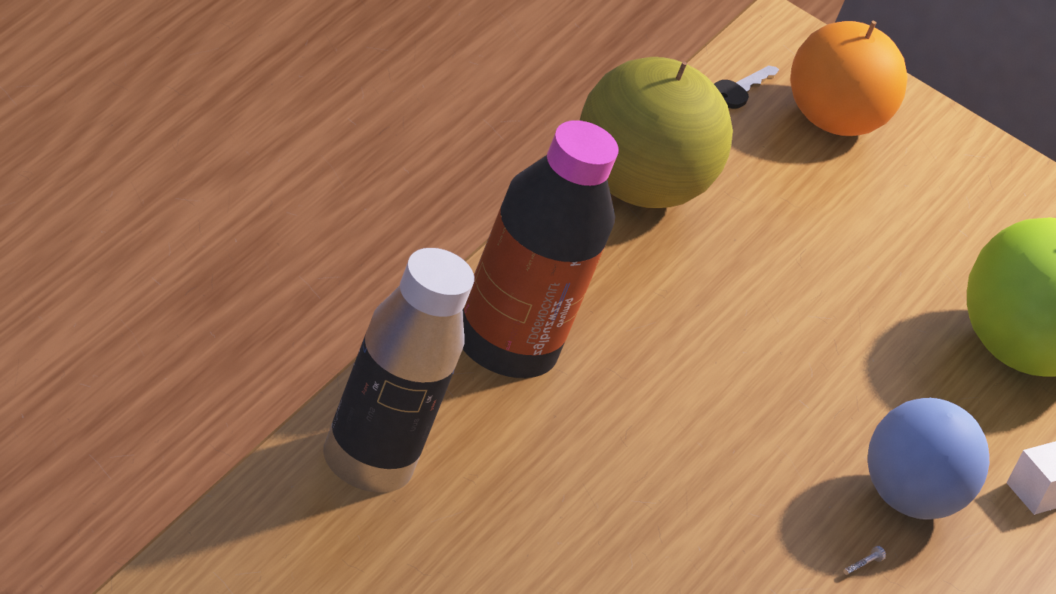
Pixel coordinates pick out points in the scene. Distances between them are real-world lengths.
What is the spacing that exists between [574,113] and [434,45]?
0.125 m

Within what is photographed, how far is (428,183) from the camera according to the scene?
3363 millimetres

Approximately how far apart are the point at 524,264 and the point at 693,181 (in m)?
0.164

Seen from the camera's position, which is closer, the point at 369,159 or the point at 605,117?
the point at 605,117

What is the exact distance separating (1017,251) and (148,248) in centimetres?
119.1

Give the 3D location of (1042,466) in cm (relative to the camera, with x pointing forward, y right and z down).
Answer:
(208.2, 24.4, 8.1)

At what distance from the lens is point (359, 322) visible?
126.60 inches

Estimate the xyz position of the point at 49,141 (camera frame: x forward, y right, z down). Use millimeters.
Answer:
(3263, -356, -116)

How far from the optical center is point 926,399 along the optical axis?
2046 millimetres

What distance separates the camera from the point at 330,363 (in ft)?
10.404

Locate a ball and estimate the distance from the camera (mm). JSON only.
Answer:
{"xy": [928, 458], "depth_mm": 2023}

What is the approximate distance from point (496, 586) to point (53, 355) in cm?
119.6

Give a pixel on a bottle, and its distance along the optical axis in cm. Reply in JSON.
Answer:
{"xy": [541, 255], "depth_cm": 200.1}

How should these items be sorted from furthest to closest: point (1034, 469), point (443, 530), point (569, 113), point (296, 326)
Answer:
point (569, 113) > point (296, 326) > point (1034, 469) > point (443, 530)

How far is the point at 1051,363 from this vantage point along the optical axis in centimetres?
213.7

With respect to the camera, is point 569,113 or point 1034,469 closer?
point 1034,469

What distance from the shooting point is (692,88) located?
2.143 metres

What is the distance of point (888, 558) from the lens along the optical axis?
203.3cm

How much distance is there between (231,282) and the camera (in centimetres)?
320.6
